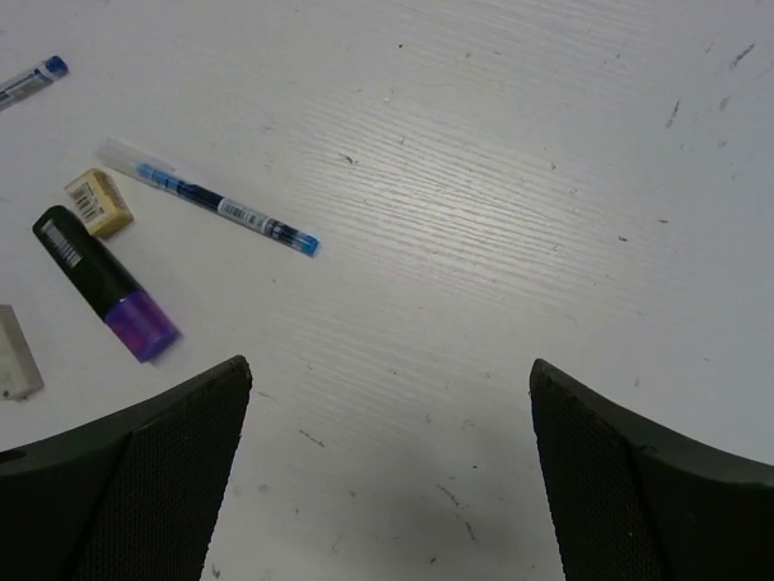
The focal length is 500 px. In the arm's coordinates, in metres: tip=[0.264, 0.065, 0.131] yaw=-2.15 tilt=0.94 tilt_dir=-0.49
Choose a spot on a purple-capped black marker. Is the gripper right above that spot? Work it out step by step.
Purple-capped black marker: at (120, 301)
Going straight down, the gripper lands at: (425, 356)
Gap right in the image ≈ -0.167 m
Gap up in the image ≈ 0.028 m
Image right, in the arm's axes = (cos(yaw), sin(yaw)) = (cos(-2.15), sin(-2.15)) = (-0.547, -0.837)
Image up, in the arm's axes = (-sin(yaw), cos(yaw)) = (0.837, -0.547)
Move = gap right * image right + gap up * image up = -0.167 * (-0.547, -0.837) + 0.028 * (0.837, -0.547) = (0.115, 0.124) m
New position = tip + move = (0.264, 0.065) + (0.115, 0.124) = (0.379, 0.189) m
Distance to move = sqrt(0.115^2 + 0.124^2) = 0.169 m
Lined up (within 0.02 m)? 0.169 >= 0.02, so no
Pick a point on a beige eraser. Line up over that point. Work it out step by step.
Beige eraser: at (100, 207)
Going straight down, the gripper lands at: (425, 356)
Gap right in the image ≈ -0.182 m
Gap up in the image ≈ 0.081 m
Image right, in the arm's axes = (cos(yaw), sin(yaw)) = (cos(-2.15), sin(-2.15)) = (-0.547, -0.837)
Image up, in the arm's axes = (-sin(yaw), cos(yaw)) = (0.837, -0.547)
Move = gap right * image right + gap up * image up = -0.182 * (-0.547, -0.837) + 0.081 * (0.837, -0.547) = (0.167, 0.108) m
New position = tip + move = (0.264, 0.065) + (0.167, 0.108) = (0.431, 0.173) m
Distance to move = sqrt(0.167^2 + 0.108^2) = 0.199 m
Already lined up (within 0.02 m)? 0.199 >= 0.02, so no
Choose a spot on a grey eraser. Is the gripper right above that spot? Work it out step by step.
Grey eraser: at (21, 378)
Going straight down, the gripper lands at: (425, 356)
Gap right in the image ≈ -0.232 m
Gap up in the image ≈ -0.016 m
Image right, in the arm's axes = (cos(yaw), sin(yaw)) = (cos(-2.15), sin(-2.15)) = (-0.547, -0.837)
Image up, in the arm's axes = (-sin(yaw), cos(yaw)) = (0.837, -0.547)
Move = gap right * image right + gap up * image up = -0.232 * (-0.547, -0.837) + (-0.016) * (0.837, -0.547) = (0.114, 0.203) m
New position = tip + move = (0.264, 0.065) + (0.114, 0.203) = (0.378, 0.268) m
Distance to move = sqrt(0.114^2 + 0.203^2) = 0.233 m
Lined up (within 0.02 m)? 0.233 >= 0.02, so no
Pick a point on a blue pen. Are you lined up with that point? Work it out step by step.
Blue pen: at (123, 159)
Going straight down, the gripper lands at: (425, 356)
Gap right in the image ≈ -0.177 m
Gap up in the image ≈ 0.113 m
Image right, in the arm's axes = (cos(yaw), sin(yaw)) = (cos(-2.15), sin(-2.15)) = (-0.547, -0.837)
Image up, in the arm's axes = (-sin(yaw), cos(yaw)) = (0.837, -0.547)
Move = gap right * image right + gap up * image up = -0.177 * (-0.547, -0.837) + 0.113 * (0.837, -0.547) = (0.191, 0.086) m
New position = tip + move = (0.264, 0.065) + (0.191, 0.086) = (0.455, 0.151) m
Distance to move = sqrt(0.191^2 + 0.086^2) = 0.209 m
Lined up (within 0.02 m)? 0.209 >= 0.02, so no
